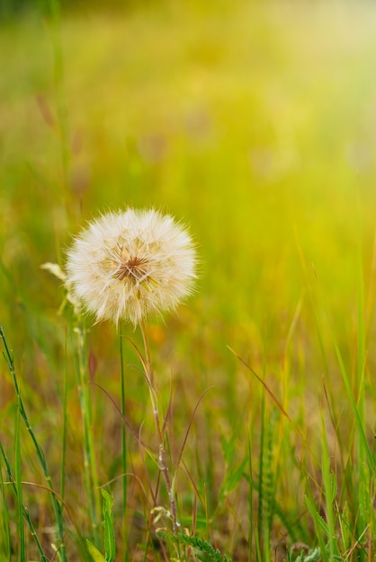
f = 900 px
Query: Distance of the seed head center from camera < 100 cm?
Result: Yes
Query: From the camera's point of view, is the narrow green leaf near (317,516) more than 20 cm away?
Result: Yes
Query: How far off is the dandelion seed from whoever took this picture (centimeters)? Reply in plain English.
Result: Depth: 51.6 cm.
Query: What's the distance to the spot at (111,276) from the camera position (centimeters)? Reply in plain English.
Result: Looks like 51.6 cm.
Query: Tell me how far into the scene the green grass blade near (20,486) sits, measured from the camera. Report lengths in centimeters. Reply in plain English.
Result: It's about 50.3 cm away.
